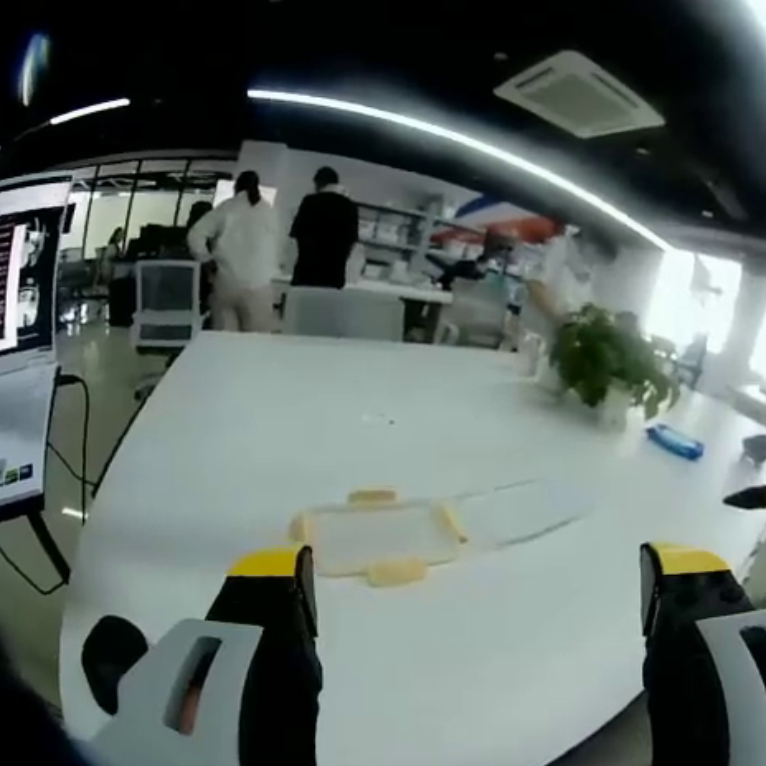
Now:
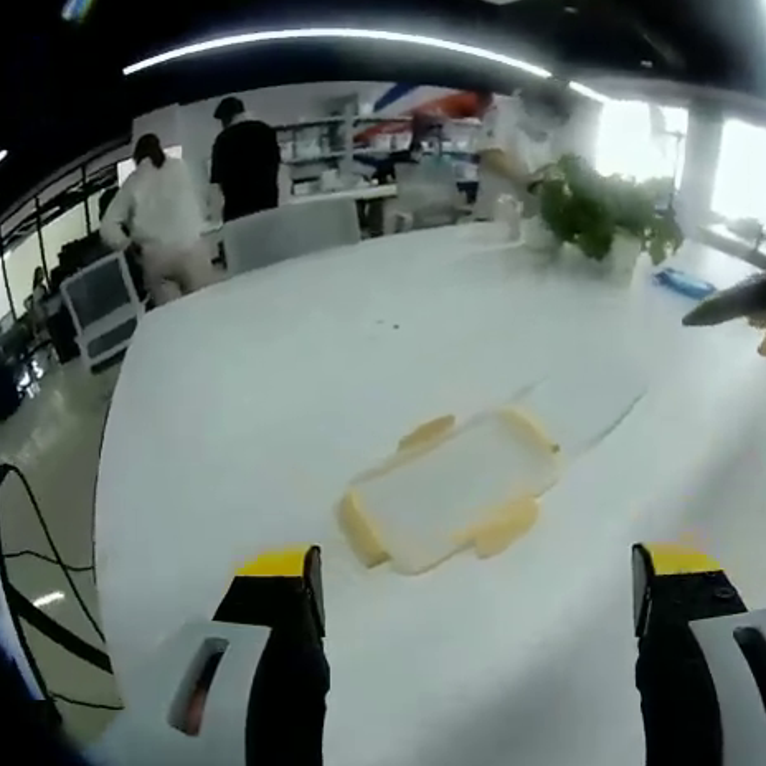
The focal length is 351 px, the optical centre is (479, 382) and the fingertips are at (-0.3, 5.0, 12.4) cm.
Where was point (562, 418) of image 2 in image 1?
[487, 521]
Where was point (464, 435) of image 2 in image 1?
[400, 509]
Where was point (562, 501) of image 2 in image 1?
[451, 575]
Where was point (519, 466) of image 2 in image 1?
[427, 541]
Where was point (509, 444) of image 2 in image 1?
[428, 525]
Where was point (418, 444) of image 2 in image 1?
[363, 502]
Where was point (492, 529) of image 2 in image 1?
[384, 571]
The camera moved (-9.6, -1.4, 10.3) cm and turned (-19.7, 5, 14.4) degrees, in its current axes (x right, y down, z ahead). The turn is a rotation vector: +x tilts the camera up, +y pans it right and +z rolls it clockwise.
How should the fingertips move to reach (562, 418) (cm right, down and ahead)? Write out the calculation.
In image 1: (487, 521)
Lens distortion: small
Corrected for the turn = (487, 521) rotated by (19.7, -5, -14.4) degrees = (474, 393)
Disparity in x = 474 - 562 = -88 px
Pixels from centre = 474 - 479 = -5 px
Depth = (focal length * move right - pixels from centre * move ahead) / disparity = (351 * (-9.6) - (-5) * 10.3) / (-88) = (-3369.6 - (-51.5)) / (-88) = -3318.1 / (-88) = 37.7 cm
Right of the camera ~ 9.1 cm
Down from the camera ~ 3.9 cm
From the fingertips = (right, down, depth) - fingertips = (9.1, 3.9, 37.7) - (-0.3, 5.0, 12.4) = (9.4, -1.1, 25.3) cm
If I closed now, would that point be between the fingertips? no
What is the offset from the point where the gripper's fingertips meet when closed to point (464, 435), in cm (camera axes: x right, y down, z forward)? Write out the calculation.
In image 1: (400, 509)
Lens distortion: small
Corrected for the turn = (400, 509) rotated by (19.7, -5, -14.4) degrees = (392, 404)
Disparity in x = 392 - 464 = -72 px
Pixels from centre = 392 - 479 = -87 px
Depth = (focal length * move right - pixels from centre * move ahead) / disparity = (351 * (-9.6) - (-87) * 10.3) / (-72) = (-3369.6 - (-896.1)) / (-72) = -2473.5 / (-72) = 34.4 cm
Right of the camera = (x - centre x) * depth / focal length = (464 - 479) * 34.4 / 351 = -1.5 cm
Down from the camera = (y - centre y) * depth / focal length = (435 - 382) * 34.4 / 351 = 5.2 cm
From the fingertips = (right, down, depth) - fingertips = (-1.5, 5.2, 34.4) - (-0.3, 5.0, 12.4) = (-1.2, 0.2, 22.0) cm
If I closed now, would that point be between the fingertips? no
